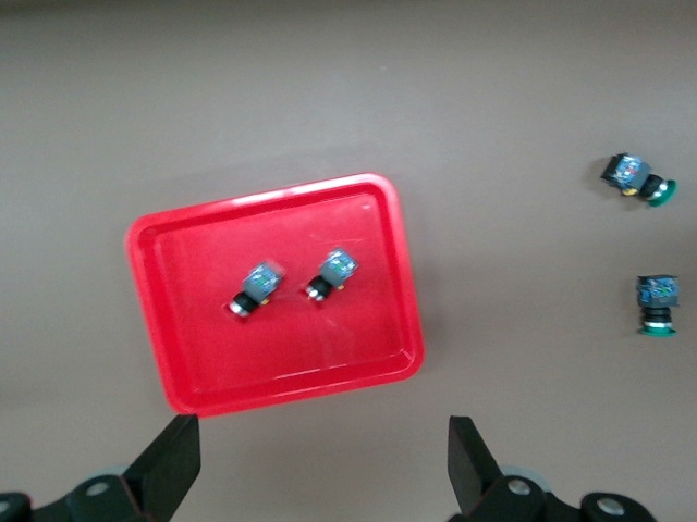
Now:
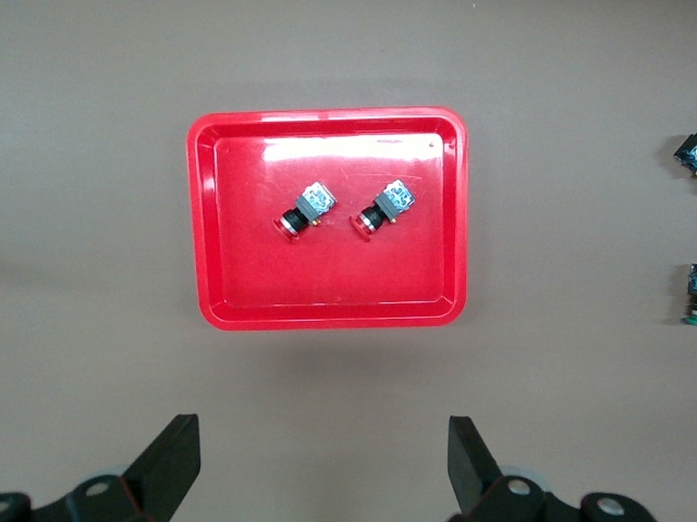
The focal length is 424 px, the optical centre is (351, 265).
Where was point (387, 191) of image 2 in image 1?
[329, 261]
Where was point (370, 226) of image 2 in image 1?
[318, 297]
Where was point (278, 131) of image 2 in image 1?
[215, 219]
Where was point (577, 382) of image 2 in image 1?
[549, 408]
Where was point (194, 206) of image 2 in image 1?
[144, 305]
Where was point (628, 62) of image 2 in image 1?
[540, 99]
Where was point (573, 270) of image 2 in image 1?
[525, 302]
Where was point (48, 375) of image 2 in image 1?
[25, 492]
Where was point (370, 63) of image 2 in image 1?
[293, 139]
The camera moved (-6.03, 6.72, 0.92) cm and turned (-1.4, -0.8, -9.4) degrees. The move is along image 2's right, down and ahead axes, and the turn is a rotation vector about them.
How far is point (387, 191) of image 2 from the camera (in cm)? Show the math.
In image 1: (329, 261)
Lens distortion: small
Corrected for the turn = (329, 261) rotated by (1.4, 0.8, 9.4) degrees = (337, 248)
Parallax in y = 248 - 191 = 57 px
Pixels from centre = 248 - 265 = -17 px
Depth = (focal length · move down - pixels from centre · move ahead) / parallax = (424 · 6.72 - (-17) · 0.92) / 57 = (2849.28 - (-15.64)) / 57 = 2864.92 / 57 = 50.3 cm
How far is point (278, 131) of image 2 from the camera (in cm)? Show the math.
In image 1: (215, 219)
Lens distortion: small
Corrected for the turn = (215, 219) rotated by (1.4, 0.8, 9.4) degrees = (231, 188)
Parallax in y = 188 - 131 = 57 px
Pixels from centre = 188 - 265 = -77 px
Depth = (focal length · move down - pixels from centre · move ahead) / parallax = (424 · 6.72 - (-77) · 0.92) / 57 = (2849.28 - (-70.84)) / 57 = 2920.12 / 57 = 51.2 cm
